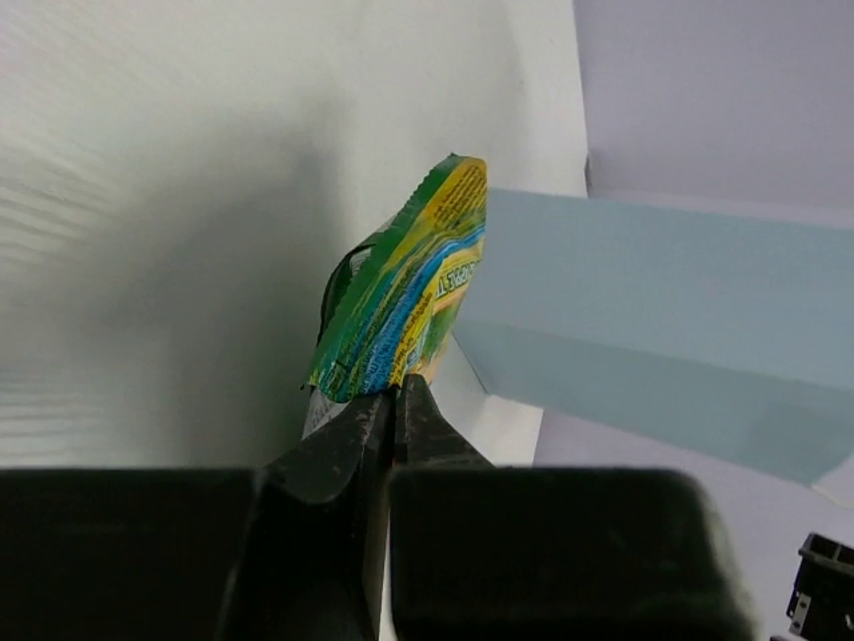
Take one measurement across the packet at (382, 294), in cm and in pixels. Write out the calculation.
Real span: about 3.9 cm
Edge pixels: (332, 275), (452, 322)
Span in the image = sqrt((452 - 332)^2 + (322 - 275)^2) = 129 px
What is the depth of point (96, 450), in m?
0.143
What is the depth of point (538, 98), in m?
0.514
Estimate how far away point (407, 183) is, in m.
0.288
